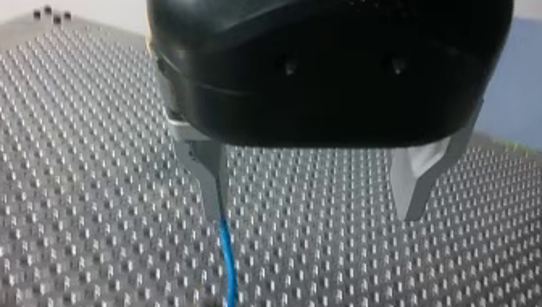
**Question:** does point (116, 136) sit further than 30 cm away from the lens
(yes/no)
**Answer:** yes

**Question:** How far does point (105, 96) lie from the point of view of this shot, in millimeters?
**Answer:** ~552 mm

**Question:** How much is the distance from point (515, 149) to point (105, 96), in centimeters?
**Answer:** ~56.1 cm

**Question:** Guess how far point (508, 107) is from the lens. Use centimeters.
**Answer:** ~76.0 cm

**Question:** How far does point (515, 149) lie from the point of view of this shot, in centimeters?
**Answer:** ~70.8 cm

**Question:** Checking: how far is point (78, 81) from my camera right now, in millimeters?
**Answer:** ~568 mm

